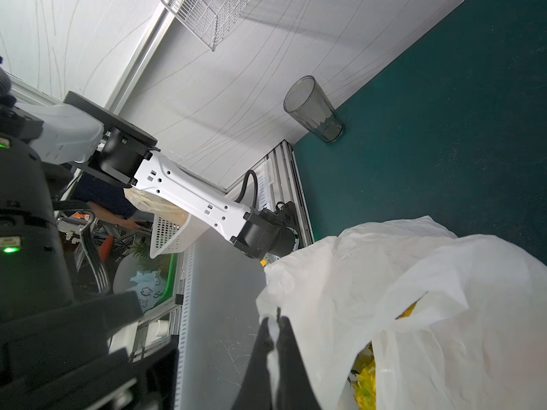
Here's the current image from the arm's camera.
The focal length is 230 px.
**Is it the spot at pixel x=177, y=94 or the spot at pixel x=276, y=24 that's closer to the camera?**
The spot at pixel x=276, y=24 is in front.

**Estimate how far the spot at pixel x=276, y=24 lies from the spot at pixel x=228, y=122 in the physical scene.**
Just about 0.252 m.

**Depth of the spot at pixel x=228, y=122 from the viewer?**
It's roughly 0.646 m from the lens.

**From the camera, how far is the spot at pixel x=184, y=42?**
Around 0.494 m.

**Could you check which is nearer to the camera, the spot at pixel x=427, y=139 or the spot at pixel x=365, y=20?**
That's the spot at pixel x=427, y=139.

**I'm checking: the spot at pixel x=88, y=19 further than 0.2 m from the camera? Reply YES or NO.**
YES.

